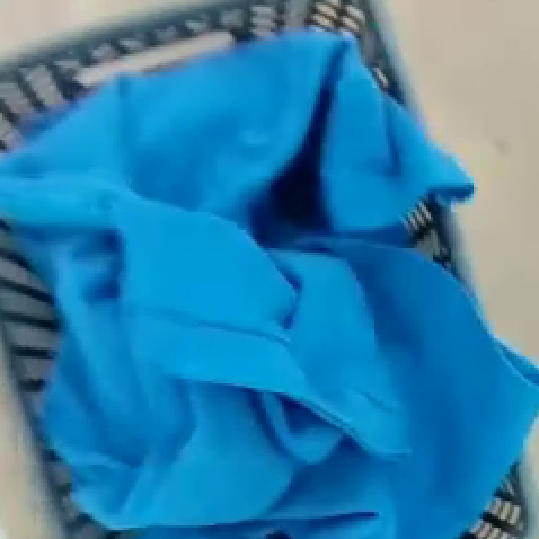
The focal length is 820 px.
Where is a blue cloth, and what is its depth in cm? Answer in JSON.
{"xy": [255, 416], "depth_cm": 32.8}
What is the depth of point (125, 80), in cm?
36.6
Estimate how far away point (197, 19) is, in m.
0.36
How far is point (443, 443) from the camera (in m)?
0.38
